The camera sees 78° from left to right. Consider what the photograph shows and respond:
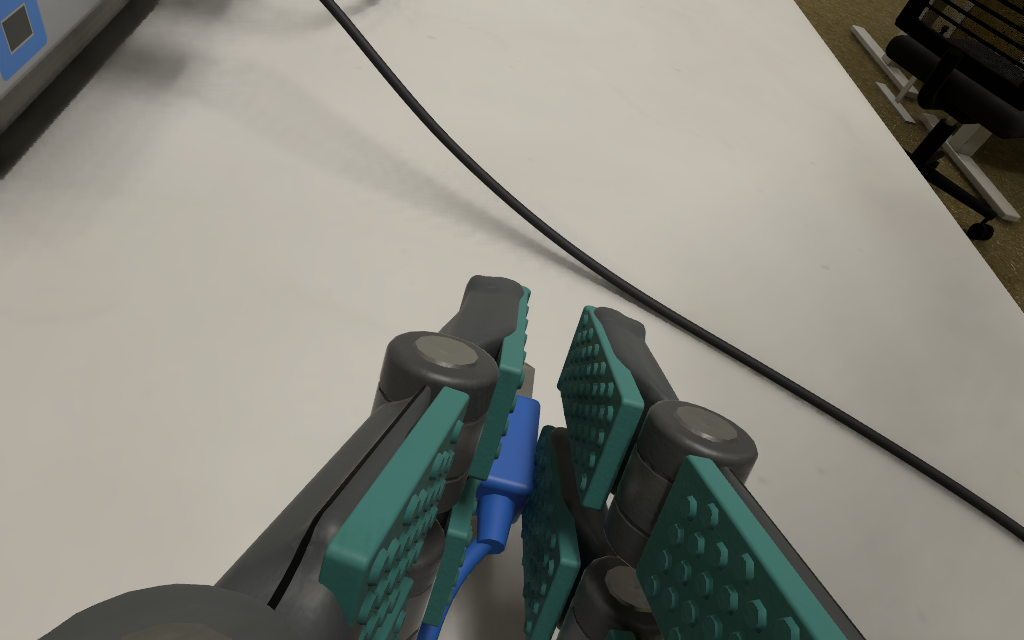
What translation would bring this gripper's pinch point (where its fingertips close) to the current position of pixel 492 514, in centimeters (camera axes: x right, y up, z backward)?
(-0.7, -1.8, -0.6)

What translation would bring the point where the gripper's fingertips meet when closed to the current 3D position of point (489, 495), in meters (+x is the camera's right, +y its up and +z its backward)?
(-0.007, -0.015, -0.010)

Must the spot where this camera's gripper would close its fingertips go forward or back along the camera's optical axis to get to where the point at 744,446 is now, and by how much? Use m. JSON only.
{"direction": "back", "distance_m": 0.040}

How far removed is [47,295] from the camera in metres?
0.186

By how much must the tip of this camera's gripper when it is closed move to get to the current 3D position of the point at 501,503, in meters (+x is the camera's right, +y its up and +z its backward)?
(-0.005, -0.016, -0.008)

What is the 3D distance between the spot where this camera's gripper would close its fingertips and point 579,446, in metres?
0.020

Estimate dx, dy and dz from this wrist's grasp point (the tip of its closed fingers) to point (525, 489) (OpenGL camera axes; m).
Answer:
(0.000, -0.013, -0.009)

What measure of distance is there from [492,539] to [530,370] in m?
0.048

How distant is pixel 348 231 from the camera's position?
0.236 m

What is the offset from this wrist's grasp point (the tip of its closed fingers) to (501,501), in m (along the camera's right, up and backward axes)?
(-0.005, -0.016, -0.009)

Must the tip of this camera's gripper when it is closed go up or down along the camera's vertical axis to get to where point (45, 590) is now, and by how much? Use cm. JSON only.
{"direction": "down", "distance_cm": 3.6}

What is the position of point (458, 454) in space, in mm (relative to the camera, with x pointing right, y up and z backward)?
(-7, -18, -86)

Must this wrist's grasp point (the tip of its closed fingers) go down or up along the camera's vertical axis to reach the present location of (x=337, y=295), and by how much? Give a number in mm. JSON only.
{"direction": "up", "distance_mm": 31}

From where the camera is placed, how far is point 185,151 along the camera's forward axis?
0.241 metres

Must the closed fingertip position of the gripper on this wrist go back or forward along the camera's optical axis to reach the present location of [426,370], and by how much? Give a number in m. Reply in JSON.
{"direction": "back", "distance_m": 0.047}

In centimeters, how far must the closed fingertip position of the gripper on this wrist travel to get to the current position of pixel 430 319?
9.9

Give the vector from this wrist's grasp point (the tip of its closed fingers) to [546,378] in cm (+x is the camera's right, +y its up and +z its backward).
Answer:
(0.9, 0.3, -8.7)

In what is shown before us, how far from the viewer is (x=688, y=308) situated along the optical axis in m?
0.257
